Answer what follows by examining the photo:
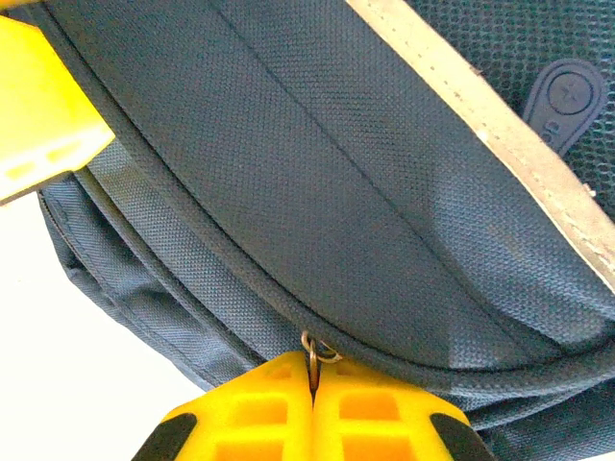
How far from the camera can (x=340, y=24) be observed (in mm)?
76

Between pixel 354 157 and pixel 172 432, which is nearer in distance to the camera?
pixel 172 432

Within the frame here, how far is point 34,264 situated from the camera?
0.845 ft

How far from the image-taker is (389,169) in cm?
7.9

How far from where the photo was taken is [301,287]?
86 mm

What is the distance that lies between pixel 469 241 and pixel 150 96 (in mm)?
79

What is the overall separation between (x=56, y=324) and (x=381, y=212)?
10.22 inches

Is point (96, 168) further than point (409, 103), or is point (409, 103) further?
point (96, 168)

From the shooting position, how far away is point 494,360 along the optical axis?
0.257 feet

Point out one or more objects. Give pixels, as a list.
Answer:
- small metal zip ring (311, 350)

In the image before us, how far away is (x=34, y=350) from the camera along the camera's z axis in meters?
0.26

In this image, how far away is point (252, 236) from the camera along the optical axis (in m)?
0.09

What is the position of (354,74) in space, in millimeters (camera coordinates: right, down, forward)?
(9, -32, 77)

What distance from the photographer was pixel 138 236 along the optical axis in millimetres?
107

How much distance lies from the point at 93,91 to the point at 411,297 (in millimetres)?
88

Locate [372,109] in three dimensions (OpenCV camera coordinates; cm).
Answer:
(1.3, -2.5, 7.8)

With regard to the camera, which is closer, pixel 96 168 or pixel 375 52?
pixel 375 52

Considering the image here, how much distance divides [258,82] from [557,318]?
8.0 cm
